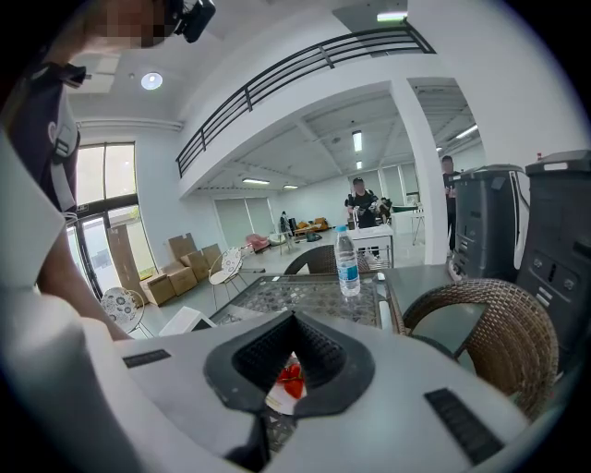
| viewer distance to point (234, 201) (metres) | 4.74 |
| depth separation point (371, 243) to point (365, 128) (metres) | 0.78 |
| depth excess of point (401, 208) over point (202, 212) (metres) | 0.77 |
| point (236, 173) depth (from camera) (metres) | 3.31 |
